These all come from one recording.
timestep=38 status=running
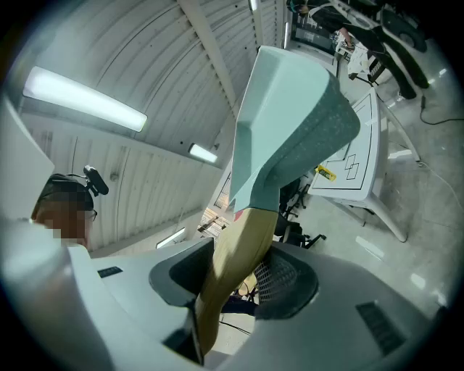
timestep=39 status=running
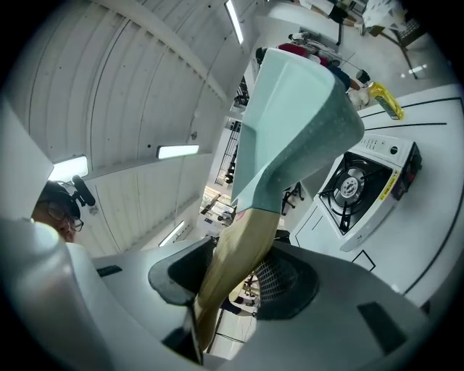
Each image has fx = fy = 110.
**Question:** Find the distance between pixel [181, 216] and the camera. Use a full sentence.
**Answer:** Relative to the camera, pixel [181, 216] sits at a depth of 3.53 metres.

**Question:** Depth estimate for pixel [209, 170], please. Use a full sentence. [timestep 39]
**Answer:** The depth of pixel [209, 170] is 4.10 metres.

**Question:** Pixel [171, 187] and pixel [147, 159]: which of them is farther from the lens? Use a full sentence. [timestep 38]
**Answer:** Between pixel [171, 187] and pixel [147, 159], the one lying at greater depth is pixel [171, 187].

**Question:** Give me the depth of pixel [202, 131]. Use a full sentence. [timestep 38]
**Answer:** The estimated depth of pixel [202, 131] from the camera is 2.40 metres.

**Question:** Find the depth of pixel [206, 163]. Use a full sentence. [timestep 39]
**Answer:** The camera is separated from pixel [206, 163] by 4.05 metres.

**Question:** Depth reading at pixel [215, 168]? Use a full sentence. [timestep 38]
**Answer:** Seen from the camera, pixel [215, 168] lies at a depth of 3.76 metres.

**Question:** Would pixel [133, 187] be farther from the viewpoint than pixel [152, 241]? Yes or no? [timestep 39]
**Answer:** No

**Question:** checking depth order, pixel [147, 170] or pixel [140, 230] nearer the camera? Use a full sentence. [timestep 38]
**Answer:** Of pixel [147, 170] and pixel [140, 230], the one in front from the camera's view is pixel [147, 170].

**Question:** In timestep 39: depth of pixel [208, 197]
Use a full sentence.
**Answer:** The distance between the lens and pixel [208, 197] is 4.90 metres.

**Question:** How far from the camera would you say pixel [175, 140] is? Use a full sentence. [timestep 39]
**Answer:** The distance from the camera to pixel [175, 140] is 2.12 metres.

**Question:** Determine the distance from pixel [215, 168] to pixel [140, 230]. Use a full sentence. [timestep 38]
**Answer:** In the real scene, pixel [215, 168] and pixel [140, 230] are separated by 2.81 metres, point to point.

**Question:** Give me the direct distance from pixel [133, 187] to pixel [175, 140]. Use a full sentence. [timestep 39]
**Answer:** From pixel [133, 187] to pixel [175, 140] it is 1.27 metres.

